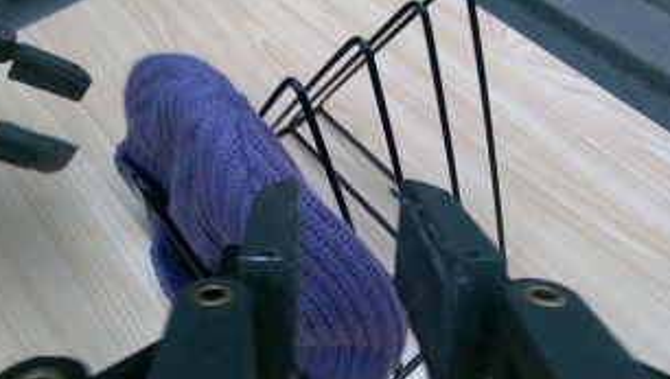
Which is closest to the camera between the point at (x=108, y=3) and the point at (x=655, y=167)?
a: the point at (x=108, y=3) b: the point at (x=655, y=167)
b: the point at (x=655, y=167)
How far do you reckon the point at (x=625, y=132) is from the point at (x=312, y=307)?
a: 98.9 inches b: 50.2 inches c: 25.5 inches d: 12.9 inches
d: 12.9 inches
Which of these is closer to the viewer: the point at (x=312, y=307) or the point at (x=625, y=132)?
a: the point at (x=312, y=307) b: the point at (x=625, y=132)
a: the point at (x=312, y=307)
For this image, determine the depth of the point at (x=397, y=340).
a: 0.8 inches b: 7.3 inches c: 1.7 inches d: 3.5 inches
b: 7.3 inches
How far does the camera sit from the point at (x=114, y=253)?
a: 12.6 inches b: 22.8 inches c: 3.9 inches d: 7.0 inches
a: 12.6 inches
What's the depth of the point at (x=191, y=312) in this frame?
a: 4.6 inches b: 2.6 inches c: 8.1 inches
b: 2.6 inches
